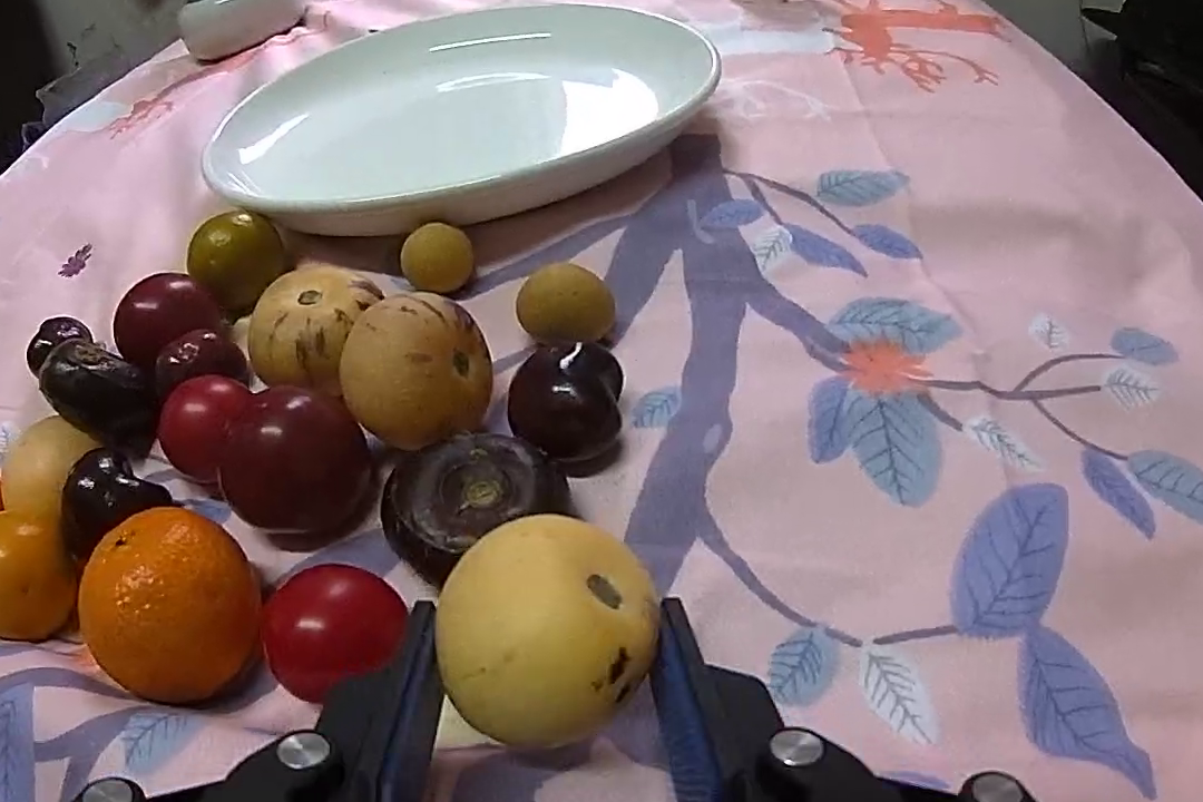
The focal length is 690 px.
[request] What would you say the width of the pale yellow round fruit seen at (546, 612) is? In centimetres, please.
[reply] 3.5 cm
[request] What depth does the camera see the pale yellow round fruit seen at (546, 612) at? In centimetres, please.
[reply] 10.0 cm
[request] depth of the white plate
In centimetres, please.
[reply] 32.3 cm
